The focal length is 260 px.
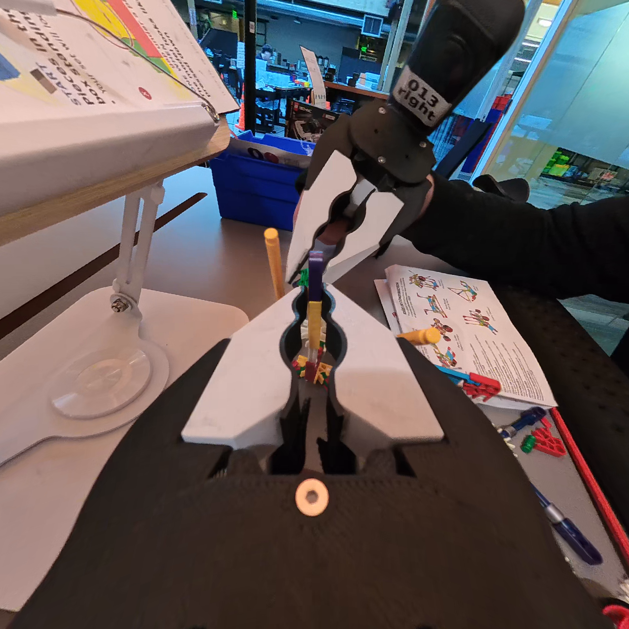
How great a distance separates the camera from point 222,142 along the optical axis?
0.662 ft

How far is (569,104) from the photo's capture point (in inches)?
108.61

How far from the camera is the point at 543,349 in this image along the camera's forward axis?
0.299 meters

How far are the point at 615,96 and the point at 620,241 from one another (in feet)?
11.935

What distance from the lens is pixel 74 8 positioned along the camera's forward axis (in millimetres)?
130

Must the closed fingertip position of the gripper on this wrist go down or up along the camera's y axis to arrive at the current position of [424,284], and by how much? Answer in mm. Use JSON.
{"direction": "up", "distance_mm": 24}

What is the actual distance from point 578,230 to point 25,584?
21.98 inches

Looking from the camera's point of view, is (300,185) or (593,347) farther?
(593,347)

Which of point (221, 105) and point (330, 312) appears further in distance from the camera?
point (221, 105)

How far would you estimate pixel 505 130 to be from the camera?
335.1 cm

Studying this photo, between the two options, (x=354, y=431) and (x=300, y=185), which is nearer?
(x=354, y=431)

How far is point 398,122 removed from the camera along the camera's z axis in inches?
7.97

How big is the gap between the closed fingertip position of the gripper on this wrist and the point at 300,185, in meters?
0.140

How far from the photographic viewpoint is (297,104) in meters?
1.588

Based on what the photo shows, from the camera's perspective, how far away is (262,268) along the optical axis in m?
0.360

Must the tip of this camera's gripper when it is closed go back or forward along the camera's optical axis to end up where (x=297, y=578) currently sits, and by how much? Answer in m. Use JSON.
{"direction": "back", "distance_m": 0.111}

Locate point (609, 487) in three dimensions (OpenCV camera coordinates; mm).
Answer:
(227, 133, 204)

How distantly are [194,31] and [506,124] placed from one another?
5.343 m

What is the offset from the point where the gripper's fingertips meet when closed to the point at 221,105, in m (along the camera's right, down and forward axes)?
(-0.074, -0.152, 0.060)

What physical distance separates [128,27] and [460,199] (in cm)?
32.8

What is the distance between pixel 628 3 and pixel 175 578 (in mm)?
4542

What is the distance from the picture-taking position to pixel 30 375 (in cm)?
19.9

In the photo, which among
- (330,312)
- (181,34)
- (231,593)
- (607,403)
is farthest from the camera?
(607,403)

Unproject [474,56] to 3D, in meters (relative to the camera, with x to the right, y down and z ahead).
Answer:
(0.085, -0.136, 0.139)

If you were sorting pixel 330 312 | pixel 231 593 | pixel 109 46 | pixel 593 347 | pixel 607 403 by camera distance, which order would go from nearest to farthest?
1. pixel 231 593
2. pixel 330 312
3. pixel 109 46
4. pixel 607 403
5. pixel 593 347

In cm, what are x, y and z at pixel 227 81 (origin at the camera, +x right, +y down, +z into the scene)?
(-140.4, -374.8, 424.4)

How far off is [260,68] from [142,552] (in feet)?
21.215
